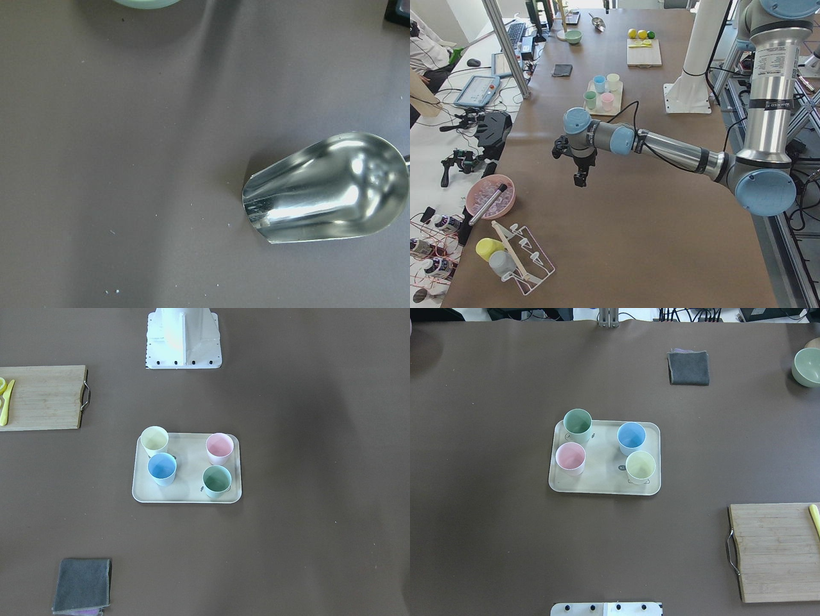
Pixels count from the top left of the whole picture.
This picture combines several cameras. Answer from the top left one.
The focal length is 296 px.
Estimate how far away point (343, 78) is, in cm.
30.9
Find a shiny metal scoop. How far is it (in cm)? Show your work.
Location: (327, 189)
Edges: (322, 140), (330, 239)
Apparent size = sqrt((330 - 322)^2 + (239 - 140)^2) = 99 px
True size ≈ 9.6 cm
Depth = focal length * true size / apparent size = 296 * 9.6 / 99 = 28.7 cm
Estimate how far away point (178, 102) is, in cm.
30.3
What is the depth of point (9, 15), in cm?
29.6
